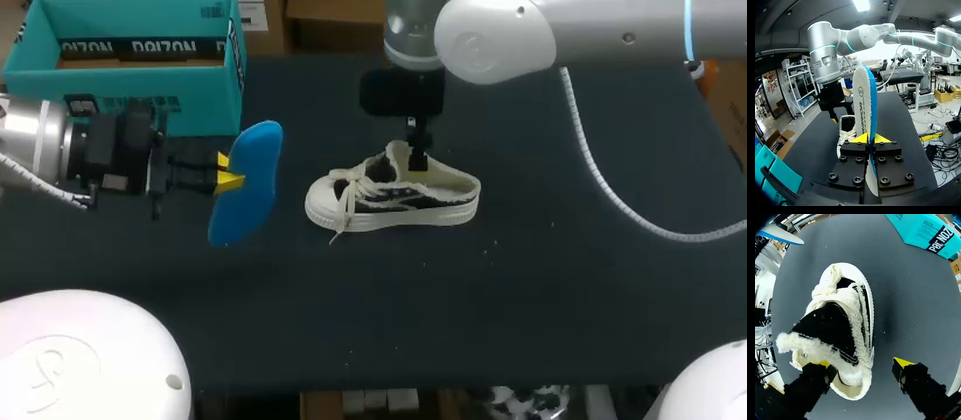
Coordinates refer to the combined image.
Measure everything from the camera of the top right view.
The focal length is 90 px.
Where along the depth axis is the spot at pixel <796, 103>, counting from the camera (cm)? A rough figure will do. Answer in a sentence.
The distance from the camera to the spot at pixel <796, 103> comes out to 254 cm.

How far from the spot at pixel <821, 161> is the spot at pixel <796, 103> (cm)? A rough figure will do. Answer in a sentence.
The estimated distance from the spot at pixel <821, 161> to the spot at pixel <796, 103> is 296 cm.

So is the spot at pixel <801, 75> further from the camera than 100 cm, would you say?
Yes.

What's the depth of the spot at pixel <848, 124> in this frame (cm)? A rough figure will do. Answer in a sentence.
From the viewpoint of this photo, the spot at pixel <848, 124> is 35 cm away.

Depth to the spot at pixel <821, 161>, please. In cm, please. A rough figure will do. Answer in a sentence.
The camera is separated from the spot at pixel <821, 161> by 30 cm.

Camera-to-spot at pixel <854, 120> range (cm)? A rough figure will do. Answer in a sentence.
The distance from the camera to the spot at pixel <854, 120> comes out to 34 cm.

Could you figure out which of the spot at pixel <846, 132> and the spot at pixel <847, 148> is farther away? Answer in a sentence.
For the spot at pixel <846, 132> versus the spot at pixel <847, 148>, the deeper object is the spot at pixel <846, 132>.

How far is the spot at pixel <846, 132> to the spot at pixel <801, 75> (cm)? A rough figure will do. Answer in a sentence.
The actual distance between the spot at pixel <846, 132> and the spot at pixel <801, 75> is close to 353 cm.

